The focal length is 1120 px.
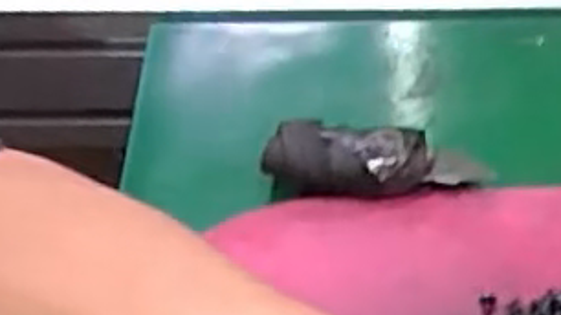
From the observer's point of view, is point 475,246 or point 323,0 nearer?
point 475,246

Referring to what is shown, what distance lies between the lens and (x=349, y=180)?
0.366 meters

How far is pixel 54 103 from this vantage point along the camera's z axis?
50.6cm

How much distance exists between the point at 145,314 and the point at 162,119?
243 mm

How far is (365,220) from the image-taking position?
363mm

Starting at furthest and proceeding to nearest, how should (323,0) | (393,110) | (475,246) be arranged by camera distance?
(323,0)
(393,110)
(475,246)

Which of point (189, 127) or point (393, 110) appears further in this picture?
point (189, 127)

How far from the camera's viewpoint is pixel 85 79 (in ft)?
1.614

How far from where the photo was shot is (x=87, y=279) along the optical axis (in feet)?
0.927

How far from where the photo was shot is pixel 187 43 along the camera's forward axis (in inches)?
18.09

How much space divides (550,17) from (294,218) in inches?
5.86

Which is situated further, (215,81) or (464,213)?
(215,81)

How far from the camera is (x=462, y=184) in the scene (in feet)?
1.215

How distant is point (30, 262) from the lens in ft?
0.971

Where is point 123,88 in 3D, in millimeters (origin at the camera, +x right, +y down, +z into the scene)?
(-69, -30, 492)

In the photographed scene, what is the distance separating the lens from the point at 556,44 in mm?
429

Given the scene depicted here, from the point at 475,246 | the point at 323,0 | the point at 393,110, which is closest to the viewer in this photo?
the point at 475,246

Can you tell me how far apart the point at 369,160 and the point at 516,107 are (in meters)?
0.080

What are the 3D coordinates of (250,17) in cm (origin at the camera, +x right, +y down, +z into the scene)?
(-1.2, -5.6, 44.5)

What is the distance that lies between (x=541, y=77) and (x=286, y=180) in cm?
11.1

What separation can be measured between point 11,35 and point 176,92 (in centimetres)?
7.4

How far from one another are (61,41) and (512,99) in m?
0.191

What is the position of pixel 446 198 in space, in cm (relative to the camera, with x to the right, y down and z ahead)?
(5.3, 1.3, 36.5)
